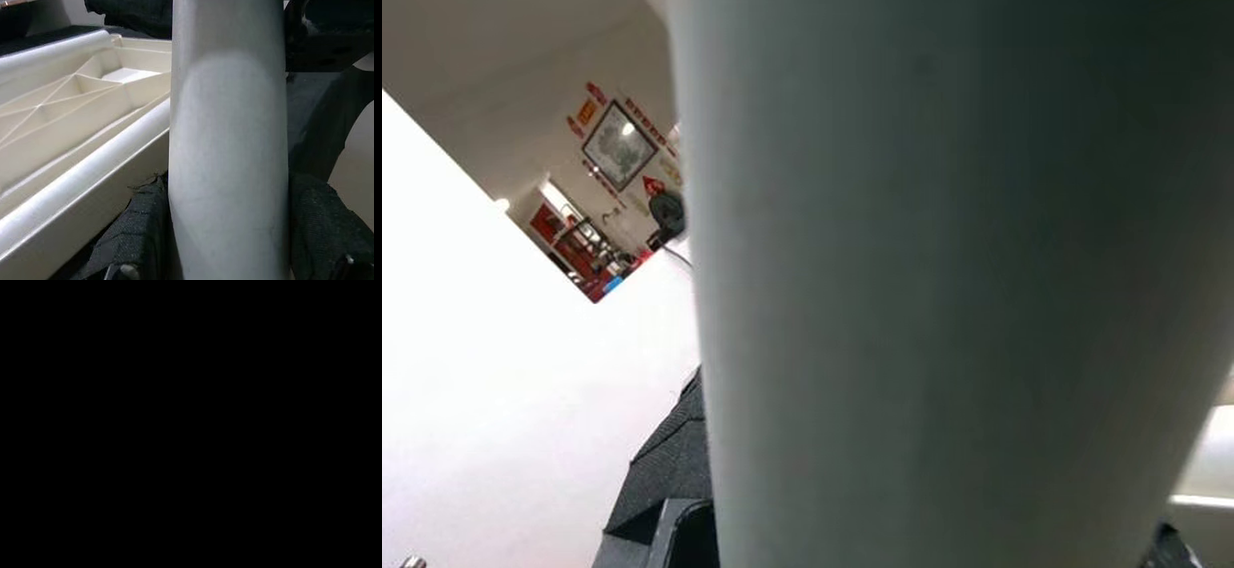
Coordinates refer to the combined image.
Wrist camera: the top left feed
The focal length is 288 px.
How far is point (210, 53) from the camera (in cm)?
8.0
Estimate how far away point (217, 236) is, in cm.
7.5
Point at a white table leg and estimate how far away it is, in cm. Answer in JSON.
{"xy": [227, 173], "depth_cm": 7.7}
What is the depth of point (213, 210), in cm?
7.6
